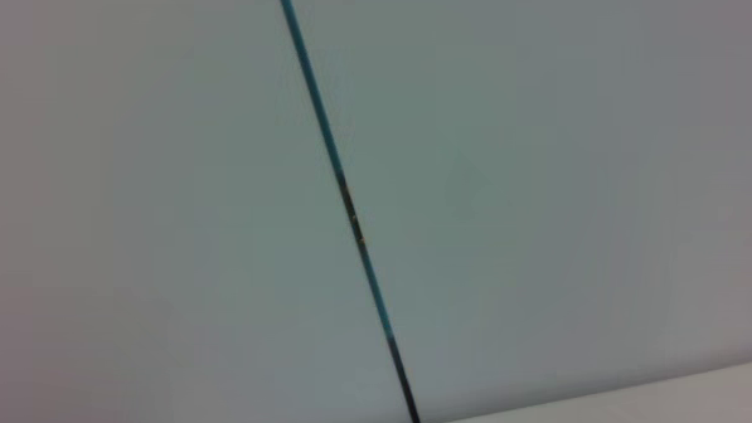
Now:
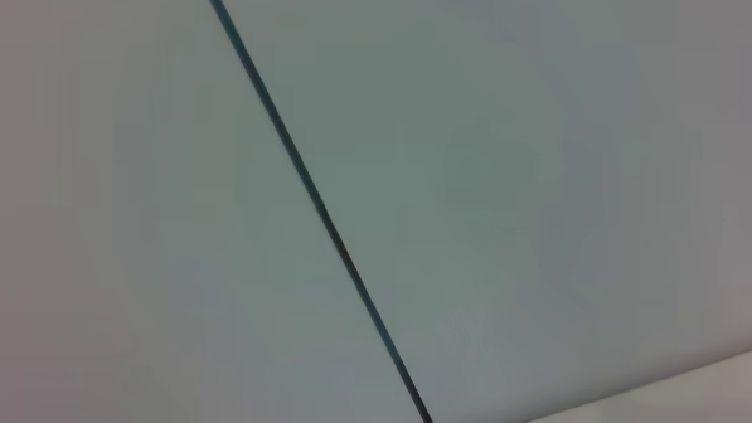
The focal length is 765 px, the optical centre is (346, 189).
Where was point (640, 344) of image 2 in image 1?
[622, 347]
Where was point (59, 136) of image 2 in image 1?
[98, 66]
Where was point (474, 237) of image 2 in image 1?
[481, 220]
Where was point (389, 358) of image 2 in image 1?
[381, 330]
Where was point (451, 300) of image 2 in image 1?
[449, 280]
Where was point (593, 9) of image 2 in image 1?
[628, 12]
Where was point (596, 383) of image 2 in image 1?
[575, 380]
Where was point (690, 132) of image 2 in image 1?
[700, 145]
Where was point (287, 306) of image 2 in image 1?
[291, 266]
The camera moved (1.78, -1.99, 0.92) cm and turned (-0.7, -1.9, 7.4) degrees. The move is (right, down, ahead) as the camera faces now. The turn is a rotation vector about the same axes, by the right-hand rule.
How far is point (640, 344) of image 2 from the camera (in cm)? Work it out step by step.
In image 1: (622, 347)
Lens distortion: small
Without the rotation = (622, 347) rotated by (0.7, 1.9, -7.4) degrees = (668, 300)
Disparity in y = 300 - 344 = -44 px
Pixels from centre = 300 - 189 = 111 px
Depth = (focal length · move down - pixels from centre · move ahead) / disparity = (765 · (-1.99) - 111 · 0.92) / (-44) = (-1522.35 - 102.12) / (-44) = -1624.47 / (-44) = 36.9 cm
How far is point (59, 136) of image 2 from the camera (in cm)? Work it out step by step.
In image 1: (98, 66)
Lens distortion: small
Without the rotation = (98, 66) rotated by (0.7, 1.9, -7.4) degrees = (111, 89)
Disparity in x = 111 - 59 = 52 px
Pixels from centre = 111 - 346 = -235 px
Depth = (focal length · move right - pixels from centre · move ahead) / disparity = (765 · 1.78 - (-235) · 0.92) / 52 = (1361.7 - (-216.2)) / 52 = 1577.9 / 52 = 30.3 cm
